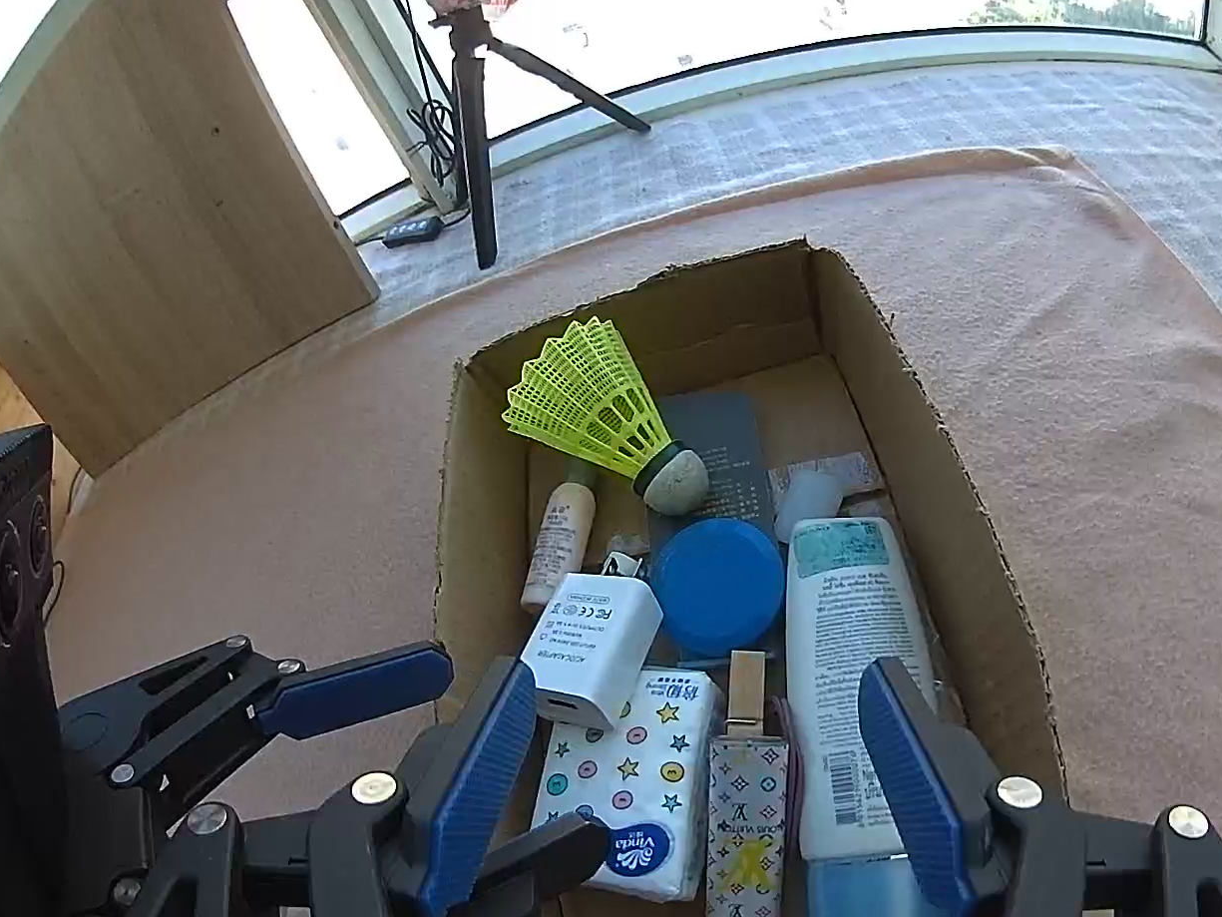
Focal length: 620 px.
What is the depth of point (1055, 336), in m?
0.257
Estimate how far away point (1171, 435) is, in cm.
21.6
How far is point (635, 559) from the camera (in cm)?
24.7
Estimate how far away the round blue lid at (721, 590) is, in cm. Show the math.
Actual span: about 4.8 cm
Opposite edges: (700, 521), (739, 648)
Span in pixels = sqrt((739 - 700)^2 + (648 - 521)^2) = 133 px
Distance = focal length * actual span / span in pixels = 620 * 4.8 / 133 = 22.4 cm
